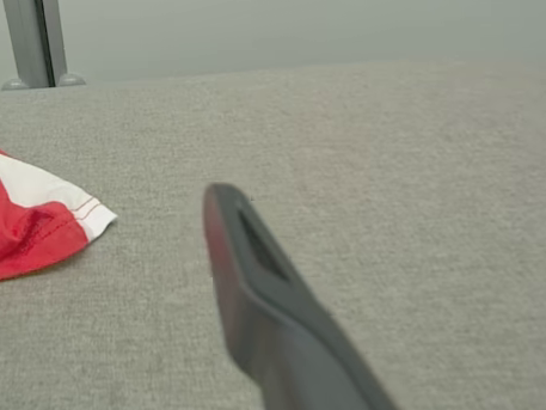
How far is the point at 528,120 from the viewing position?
0.381m

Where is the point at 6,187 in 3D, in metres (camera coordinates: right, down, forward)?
(-0.120, -0.008, 0.249)

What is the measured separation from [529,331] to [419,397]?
5.5cm

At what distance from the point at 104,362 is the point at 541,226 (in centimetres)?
20.2

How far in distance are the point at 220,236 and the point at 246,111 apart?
11.08 inches

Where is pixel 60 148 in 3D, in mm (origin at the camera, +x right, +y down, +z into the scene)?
(-120, -32, 320)

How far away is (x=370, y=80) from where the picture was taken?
1.390 ft

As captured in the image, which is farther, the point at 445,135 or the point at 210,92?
the point at 210,92

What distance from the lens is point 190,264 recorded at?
0.251m

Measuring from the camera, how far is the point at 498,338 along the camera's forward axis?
241 mm

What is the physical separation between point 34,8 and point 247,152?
443mm

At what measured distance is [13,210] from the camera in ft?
0.797

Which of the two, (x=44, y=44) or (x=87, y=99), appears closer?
(x=87, y=99)

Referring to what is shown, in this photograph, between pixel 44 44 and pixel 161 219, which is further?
pixel 44 44

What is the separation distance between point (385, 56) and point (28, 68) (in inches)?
16.79

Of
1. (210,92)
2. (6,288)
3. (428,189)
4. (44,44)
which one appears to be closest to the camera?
(6,288)

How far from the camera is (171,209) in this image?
27.9cm

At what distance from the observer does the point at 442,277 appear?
0.263 m

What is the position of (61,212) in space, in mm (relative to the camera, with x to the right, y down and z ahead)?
(-91, 4, 244)

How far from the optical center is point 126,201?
0.920 feet

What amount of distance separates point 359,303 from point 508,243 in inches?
3.11

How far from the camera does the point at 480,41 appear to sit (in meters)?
0.749

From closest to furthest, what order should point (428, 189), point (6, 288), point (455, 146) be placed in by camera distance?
1. point (6, 288)
2. point (428, 189)
3. point (455, 146)
